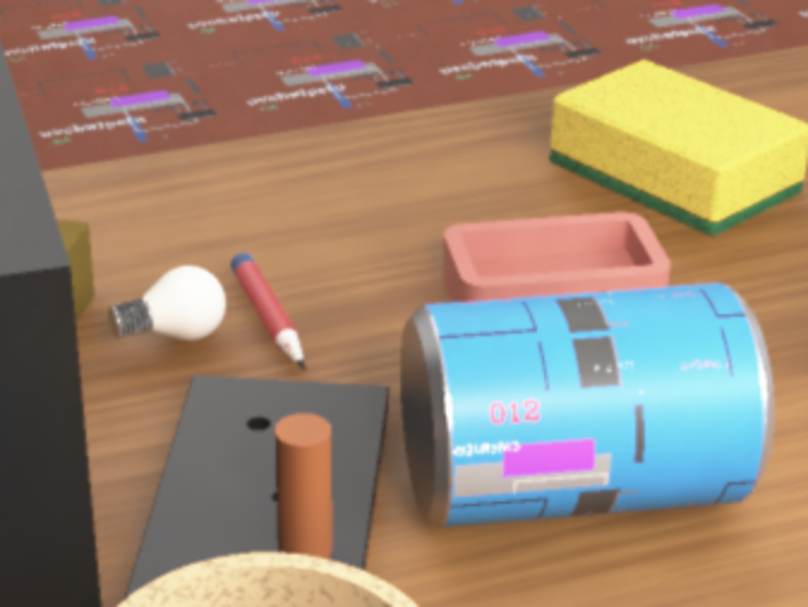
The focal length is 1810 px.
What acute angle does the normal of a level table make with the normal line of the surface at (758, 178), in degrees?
90

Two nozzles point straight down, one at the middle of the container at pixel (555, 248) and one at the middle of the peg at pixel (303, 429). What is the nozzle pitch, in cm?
20.4

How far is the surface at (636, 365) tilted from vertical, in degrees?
52

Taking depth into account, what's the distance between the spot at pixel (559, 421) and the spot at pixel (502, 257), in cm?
19.2

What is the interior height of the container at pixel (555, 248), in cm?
1.4

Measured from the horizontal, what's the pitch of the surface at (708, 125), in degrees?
0

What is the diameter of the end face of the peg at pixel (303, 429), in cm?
1.8

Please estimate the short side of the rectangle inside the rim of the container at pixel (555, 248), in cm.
3.8

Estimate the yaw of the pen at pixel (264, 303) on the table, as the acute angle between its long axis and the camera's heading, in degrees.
21

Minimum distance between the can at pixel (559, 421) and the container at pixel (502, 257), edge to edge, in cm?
7.2

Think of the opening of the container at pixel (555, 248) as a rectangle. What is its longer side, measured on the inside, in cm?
7.1

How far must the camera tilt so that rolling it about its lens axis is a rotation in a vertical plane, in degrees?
31

